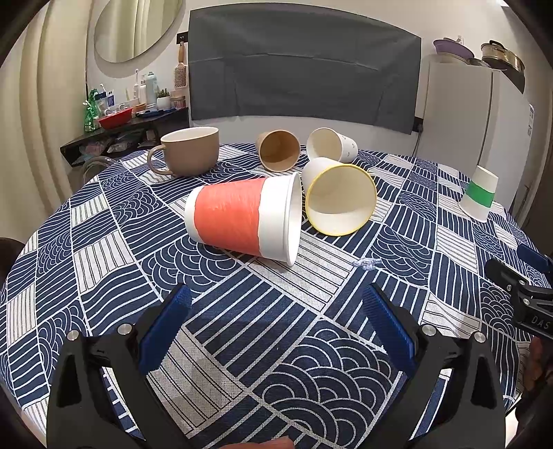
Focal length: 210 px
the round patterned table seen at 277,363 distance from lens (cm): 11.4
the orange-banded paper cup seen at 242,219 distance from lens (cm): 15.1
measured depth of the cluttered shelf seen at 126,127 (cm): 64.7
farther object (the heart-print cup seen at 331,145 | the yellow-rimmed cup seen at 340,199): heart-print cup
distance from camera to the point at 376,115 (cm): 90.2
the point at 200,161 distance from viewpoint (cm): 30.9
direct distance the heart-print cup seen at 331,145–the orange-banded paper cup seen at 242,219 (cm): 26.2
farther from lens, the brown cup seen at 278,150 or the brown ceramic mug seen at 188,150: brown cup
